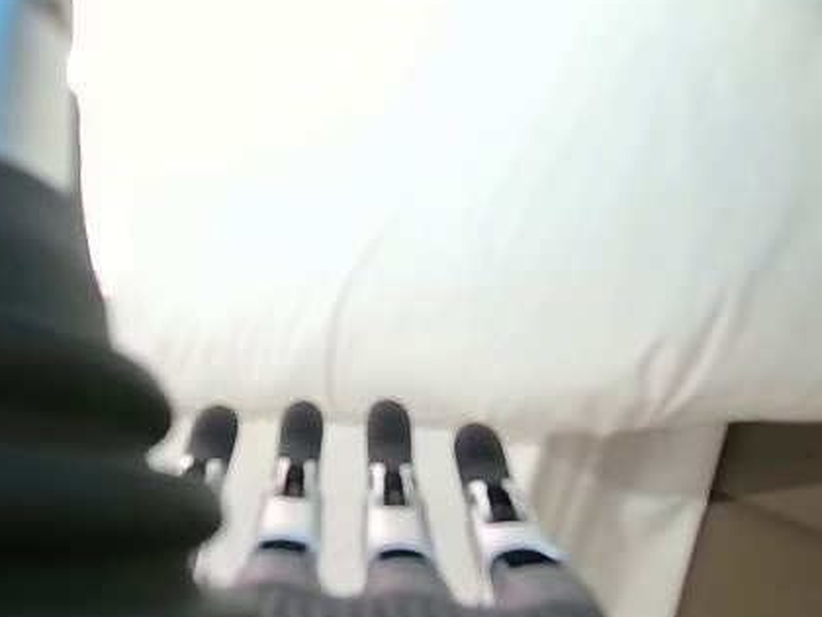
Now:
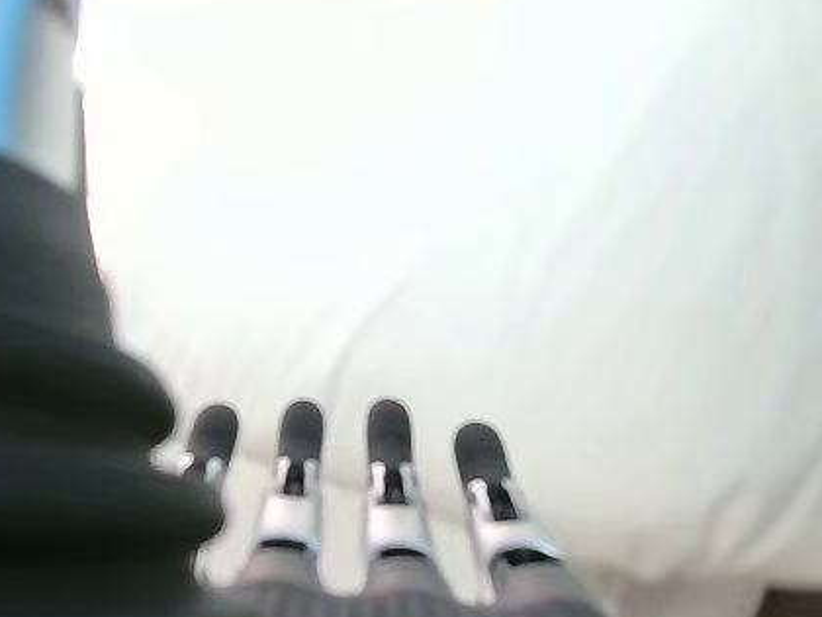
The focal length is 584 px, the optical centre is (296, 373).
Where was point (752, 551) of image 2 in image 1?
[677, 395]
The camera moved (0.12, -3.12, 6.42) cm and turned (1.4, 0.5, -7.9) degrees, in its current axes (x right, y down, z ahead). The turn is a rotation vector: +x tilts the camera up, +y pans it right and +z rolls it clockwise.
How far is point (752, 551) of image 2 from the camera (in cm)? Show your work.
In image 1: (677, 395)
Lens distortion: small
With the camera's turn undone = (677, 395) rotated by (-1.4, -0.5, 7.9) degrees = (663, 461)
Disparity in y = 461 - 551 = -90 px
Pixels from centre = 461 - 373 = 88 px
Depth = (focal length · move down - pixels from centre · move ahead) / disparity = (584 · (-3.12) - 88 · 6.42) / (-90) = (-1822.08 - 564.96) / (-90) = -2387.04 / (-90) = 26.5 cm
